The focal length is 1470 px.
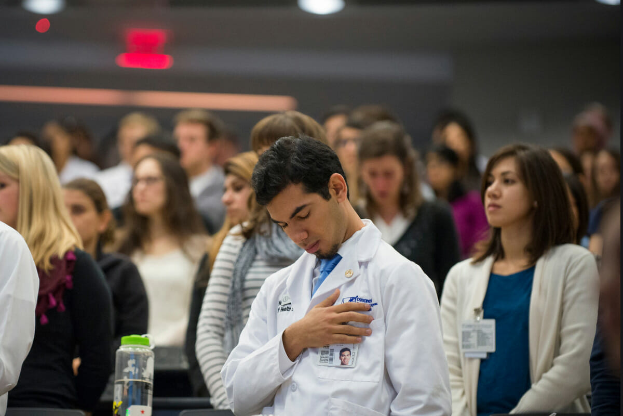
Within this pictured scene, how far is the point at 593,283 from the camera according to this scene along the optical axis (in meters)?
5.60

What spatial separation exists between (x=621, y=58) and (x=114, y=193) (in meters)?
8.78

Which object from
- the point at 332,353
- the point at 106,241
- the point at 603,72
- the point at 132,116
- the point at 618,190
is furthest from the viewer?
the point at 603,72

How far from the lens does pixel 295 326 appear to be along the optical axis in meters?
4.10

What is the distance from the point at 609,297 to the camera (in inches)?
117

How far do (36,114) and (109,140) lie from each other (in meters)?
5.42

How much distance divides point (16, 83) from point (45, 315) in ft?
48.5

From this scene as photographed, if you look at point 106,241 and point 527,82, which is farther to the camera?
point 527,82

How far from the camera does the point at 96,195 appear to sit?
7.84m

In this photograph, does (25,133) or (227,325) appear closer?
(227,325)

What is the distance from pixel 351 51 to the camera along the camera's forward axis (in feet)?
63.0

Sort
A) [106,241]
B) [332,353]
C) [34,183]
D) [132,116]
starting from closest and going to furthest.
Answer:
[332,353] → [34,183] → [106,241] → [132,116]

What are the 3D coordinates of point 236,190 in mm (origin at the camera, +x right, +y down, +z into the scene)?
(-342, -80, 6738)

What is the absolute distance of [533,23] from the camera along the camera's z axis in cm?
1659

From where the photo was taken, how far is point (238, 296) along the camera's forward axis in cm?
584

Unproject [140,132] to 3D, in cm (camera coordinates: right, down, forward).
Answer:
(-159, -70, 1362)

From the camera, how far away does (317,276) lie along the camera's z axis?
14.5ft

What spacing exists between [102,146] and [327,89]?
5.46 metres

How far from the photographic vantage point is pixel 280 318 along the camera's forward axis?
439 cm

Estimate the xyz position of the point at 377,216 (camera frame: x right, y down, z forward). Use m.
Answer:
(0.35, 0.05, 7.80)

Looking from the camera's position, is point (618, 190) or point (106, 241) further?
point (618, 190)

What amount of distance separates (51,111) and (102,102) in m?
0.71

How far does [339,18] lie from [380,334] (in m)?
12.5
